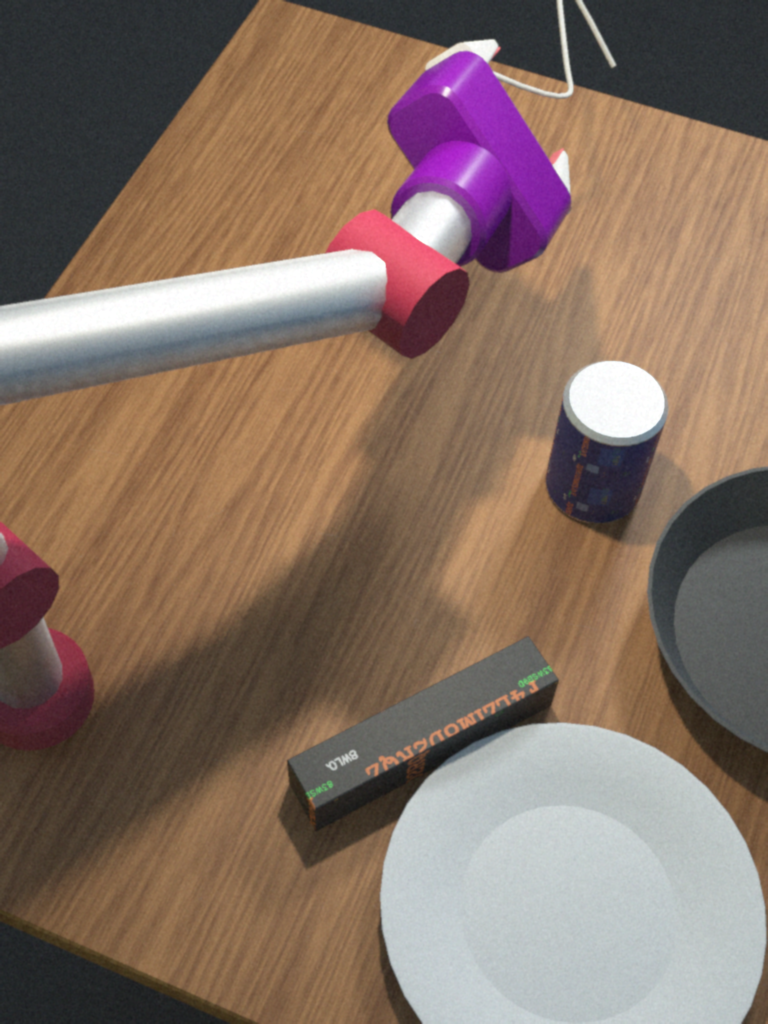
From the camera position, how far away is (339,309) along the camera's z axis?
755 millimetres

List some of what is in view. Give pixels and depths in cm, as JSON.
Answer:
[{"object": "can", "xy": [605, 441], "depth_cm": 95.0}, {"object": "plate", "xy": [571, 888], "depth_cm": 88.6}]

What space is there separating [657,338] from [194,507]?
407mm

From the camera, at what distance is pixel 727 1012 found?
0.83 m

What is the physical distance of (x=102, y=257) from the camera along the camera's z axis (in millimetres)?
1172

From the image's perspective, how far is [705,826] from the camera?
89.7 centimetres

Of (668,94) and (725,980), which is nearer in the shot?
(725,980)

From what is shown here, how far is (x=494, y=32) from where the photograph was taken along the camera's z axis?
2502mm

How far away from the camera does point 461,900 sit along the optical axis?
2.889 feet

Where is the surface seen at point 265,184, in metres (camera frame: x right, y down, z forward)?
(-0.105, -0.291, 1.223)

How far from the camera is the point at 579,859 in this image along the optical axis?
89.7 centimetres

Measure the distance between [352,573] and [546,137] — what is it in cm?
49.4

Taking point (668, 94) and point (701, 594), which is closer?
point (701, 594)

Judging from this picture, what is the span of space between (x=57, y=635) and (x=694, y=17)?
204.3cm

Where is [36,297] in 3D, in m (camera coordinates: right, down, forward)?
(-0.539, -0.333, 2.139)

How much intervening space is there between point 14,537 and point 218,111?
2.001ft

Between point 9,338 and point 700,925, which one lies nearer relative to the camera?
point 9,338

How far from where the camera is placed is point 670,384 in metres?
1.11
